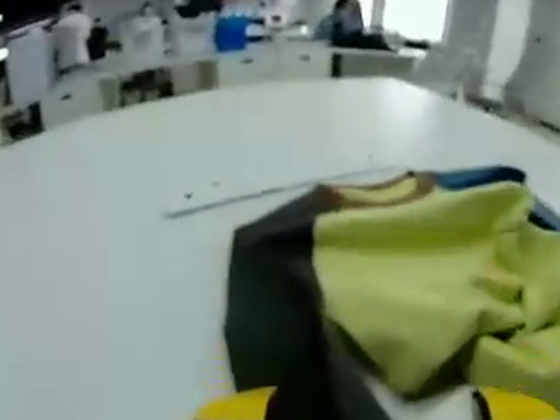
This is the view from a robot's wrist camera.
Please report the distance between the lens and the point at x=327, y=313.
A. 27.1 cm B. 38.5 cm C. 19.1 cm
C
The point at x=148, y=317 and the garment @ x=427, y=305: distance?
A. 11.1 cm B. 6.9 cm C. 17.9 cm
C
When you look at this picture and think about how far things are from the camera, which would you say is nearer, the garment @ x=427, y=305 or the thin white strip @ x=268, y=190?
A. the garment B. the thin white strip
A
